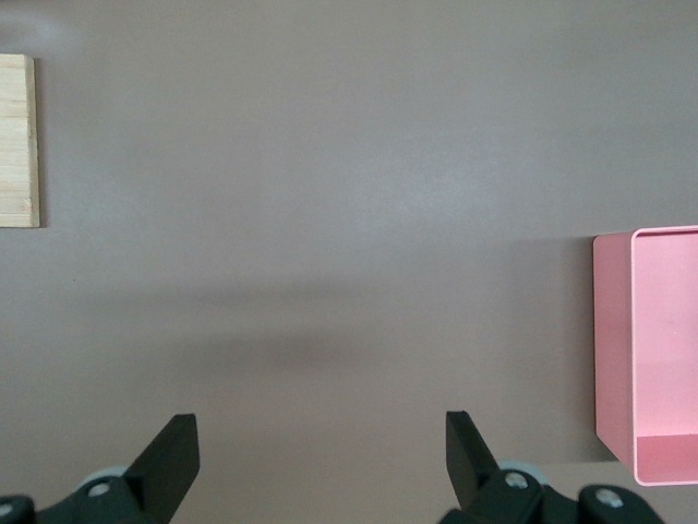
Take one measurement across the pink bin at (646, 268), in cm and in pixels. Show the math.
True size ≈ 33.7 cm
Opposite edges: (645, 229), (645, 485)
Size in the image = 485 − 229 = 256 px
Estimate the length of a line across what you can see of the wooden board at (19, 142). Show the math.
True size ≈ 23.8 cm
Opposite edges: (19, 55), (19, 226)
Size in the image = 226 − 55 = 171 px
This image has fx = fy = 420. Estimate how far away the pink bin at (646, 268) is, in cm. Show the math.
Depth = focal length × true size ÷ size in the image = 420 × 33.7 ÷ 256 = 55.3 cm
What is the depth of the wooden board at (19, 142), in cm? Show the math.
Depth = focal length × true size ÷ size in the image = 420 × 23.8 ÷ 171 = 58.5 cm
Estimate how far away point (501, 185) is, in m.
0.596
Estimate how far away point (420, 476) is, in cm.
62.8
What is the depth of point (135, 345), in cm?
62.4
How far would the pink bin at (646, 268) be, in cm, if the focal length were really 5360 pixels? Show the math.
Depth = focal length × true size ÷ size in the image = 5360 × 33.7 ÷ 256 = 705.6 cm
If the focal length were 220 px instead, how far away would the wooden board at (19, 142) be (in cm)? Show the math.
Depth = focal length × true size ÷ size in the image = 220 × 23.8 ÷ 171 = 30.6 cm
